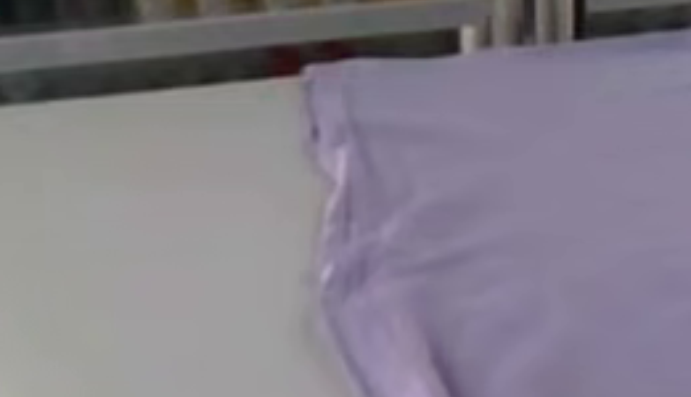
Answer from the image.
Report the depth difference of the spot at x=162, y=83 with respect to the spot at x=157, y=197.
Approx. 91.3cm.
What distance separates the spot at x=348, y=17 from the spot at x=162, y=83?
Approx. 38.4cm.
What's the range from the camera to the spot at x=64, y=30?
Approx. 105.1cm.
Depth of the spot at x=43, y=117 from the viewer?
Approx. 53.1cm.
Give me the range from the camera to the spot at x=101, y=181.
Approx. 44.1cm.
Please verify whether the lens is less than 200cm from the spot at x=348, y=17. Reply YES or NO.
YES.
